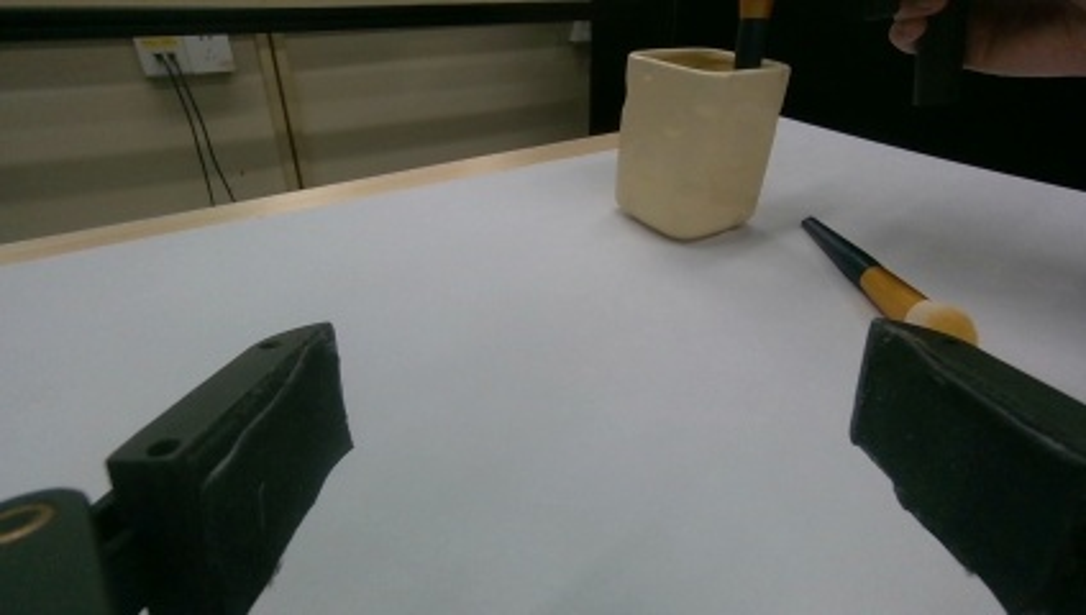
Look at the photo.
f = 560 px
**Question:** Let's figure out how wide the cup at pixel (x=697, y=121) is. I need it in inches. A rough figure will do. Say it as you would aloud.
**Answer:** Four inches.

